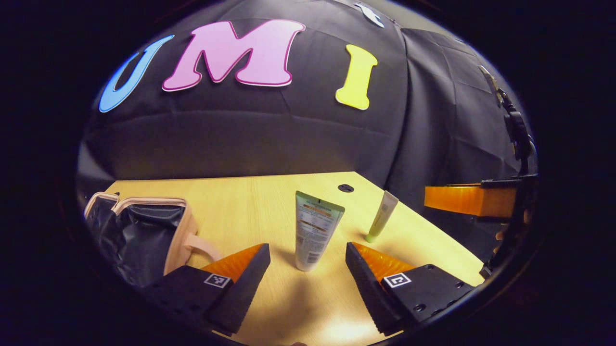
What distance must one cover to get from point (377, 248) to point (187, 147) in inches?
22.81

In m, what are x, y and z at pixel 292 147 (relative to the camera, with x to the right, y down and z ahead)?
(-0.051, -0.104, 0.491)

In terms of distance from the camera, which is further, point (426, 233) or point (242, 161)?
point (242, 161)

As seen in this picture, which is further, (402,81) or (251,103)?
(402,81)

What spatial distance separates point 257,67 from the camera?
0.986ft

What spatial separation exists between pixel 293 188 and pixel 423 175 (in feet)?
2.125

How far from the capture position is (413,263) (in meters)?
0.218

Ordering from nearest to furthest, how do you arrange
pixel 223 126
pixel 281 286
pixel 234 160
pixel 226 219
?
pixel 281 286
pixel 226 219
pixel 223 126
pixel 234 160

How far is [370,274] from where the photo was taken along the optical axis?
3.09 inches

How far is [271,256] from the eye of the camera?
0.778 ft

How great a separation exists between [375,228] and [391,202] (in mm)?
77

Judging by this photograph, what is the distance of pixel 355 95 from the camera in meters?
0.466

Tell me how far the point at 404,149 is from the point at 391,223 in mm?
516

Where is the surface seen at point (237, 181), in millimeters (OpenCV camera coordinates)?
(-230, 20, 465)

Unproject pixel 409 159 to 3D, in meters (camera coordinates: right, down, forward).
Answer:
(0.520, -0.096, 0.661)

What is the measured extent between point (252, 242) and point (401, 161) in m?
0.771

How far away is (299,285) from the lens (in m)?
0.184

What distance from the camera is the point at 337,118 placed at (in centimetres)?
48.8

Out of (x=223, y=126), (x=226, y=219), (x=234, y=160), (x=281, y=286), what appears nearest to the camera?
(x=281, y=286)

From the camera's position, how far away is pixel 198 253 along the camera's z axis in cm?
18.2

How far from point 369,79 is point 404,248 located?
641 mm

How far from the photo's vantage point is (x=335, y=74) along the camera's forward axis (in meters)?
0.396
